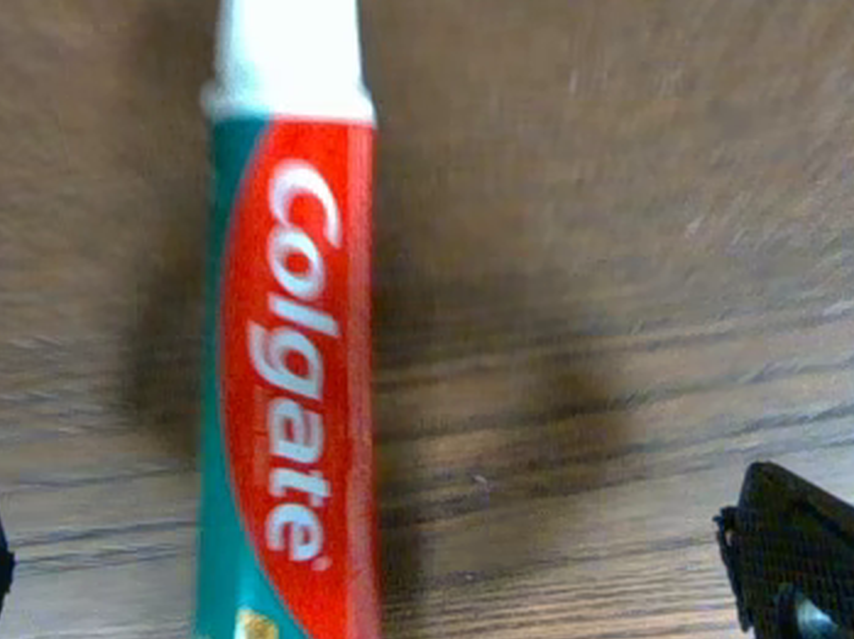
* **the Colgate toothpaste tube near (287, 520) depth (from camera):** 9 cm
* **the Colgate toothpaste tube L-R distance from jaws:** Left: 1 cm
